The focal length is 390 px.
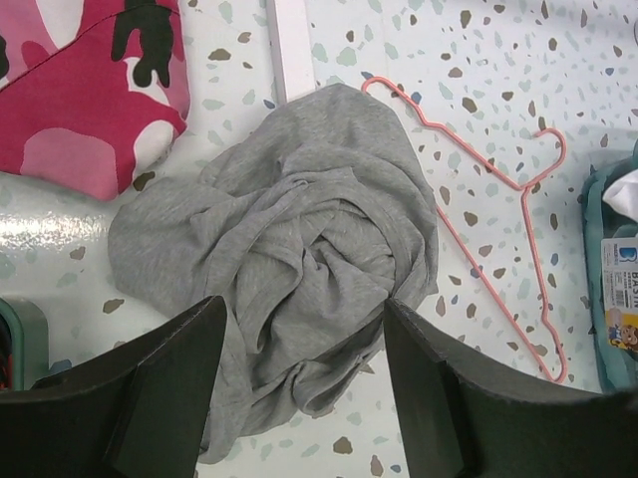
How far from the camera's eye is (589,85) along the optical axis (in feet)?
1.673

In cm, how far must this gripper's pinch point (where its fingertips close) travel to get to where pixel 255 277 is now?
11.9

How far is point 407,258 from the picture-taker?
33.6 cm

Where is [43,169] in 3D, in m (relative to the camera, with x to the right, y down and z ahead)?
(-0.175, -0.045, 0.239)

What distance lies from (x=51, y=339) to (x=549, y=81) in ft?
1.917

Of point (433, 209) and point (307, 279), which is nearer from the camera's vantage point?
point (307, 279)

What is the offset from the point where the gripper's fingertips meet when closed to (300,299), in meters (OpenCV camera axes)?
(-0.009, 0.015, 0.119)

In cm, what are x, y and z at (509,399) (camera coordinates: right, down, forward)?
(2.6, 2.2, 5.4)

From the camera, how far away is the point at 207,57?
32.4 cm

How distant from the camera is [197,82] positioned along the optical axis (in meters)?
0.319

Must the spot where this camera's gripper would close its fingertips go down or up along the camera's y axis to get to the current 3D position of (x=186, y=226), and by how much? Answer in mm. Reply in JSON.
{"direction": "up", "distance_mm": 35}

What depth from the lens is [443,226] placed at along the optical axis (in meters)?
0.402

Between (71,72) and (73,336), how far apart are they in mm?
181

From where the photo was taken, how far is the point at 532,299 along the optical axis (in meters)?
0.440

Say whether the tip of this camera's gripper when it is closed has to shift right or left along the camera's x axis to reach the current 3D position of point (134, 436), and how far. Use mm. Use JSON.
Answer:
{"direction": "left", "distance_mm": 29}

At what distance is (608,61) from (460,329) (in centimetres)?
44.2

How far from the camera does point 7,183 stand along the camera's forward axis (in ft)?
0.871

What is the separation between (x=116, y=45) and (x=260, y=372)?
255 millimetres

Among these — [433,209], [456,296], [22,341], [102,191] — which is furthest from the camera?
[456,296]

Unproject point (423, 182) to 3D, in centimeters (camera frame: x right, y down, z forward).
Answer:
(8.7, -5.3, 34.7)

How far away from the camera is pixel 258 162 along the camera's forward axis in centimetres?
29.4

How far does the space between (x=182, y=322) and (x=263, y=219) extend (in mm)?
136

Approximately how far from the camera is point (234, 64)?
33.2cm

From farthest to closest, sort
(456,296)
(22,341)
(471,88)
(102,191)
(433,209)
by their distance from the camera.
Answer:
(471,88), (456,296), (433,209), (102,191), (22,341)

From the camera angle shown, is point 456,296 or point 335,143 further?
point 456,296

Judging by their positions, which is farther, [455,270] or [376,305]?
[455,270]

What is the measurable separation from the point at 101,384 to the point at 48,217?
0.855 ft
